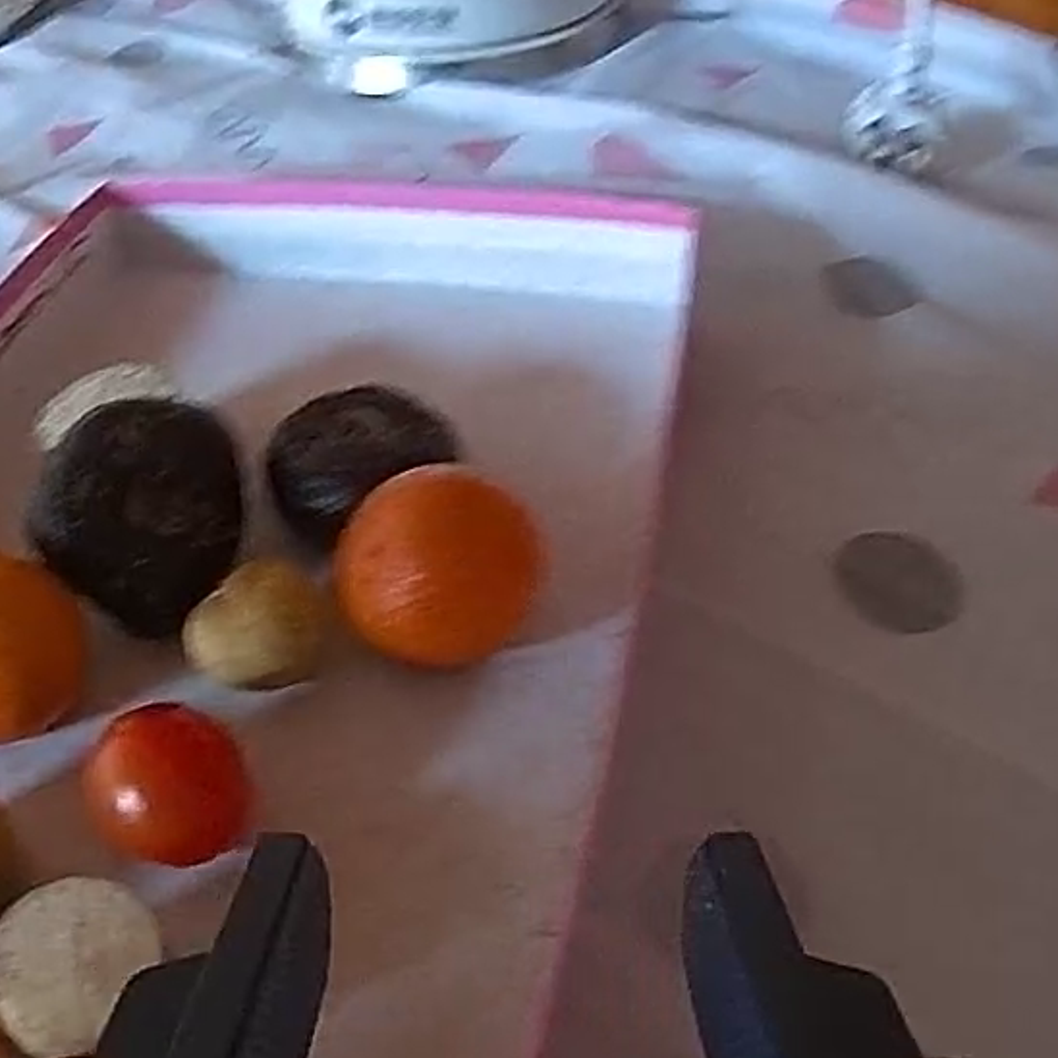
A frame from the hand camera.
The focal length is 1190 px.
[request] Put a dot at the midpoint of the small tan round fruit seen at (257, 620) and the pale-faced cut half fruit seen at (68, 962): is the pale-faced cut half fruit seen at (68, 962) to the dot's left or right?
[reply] left
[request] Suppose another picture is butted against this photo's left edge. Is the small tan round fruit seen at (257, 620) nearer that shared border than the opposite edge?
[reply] yes
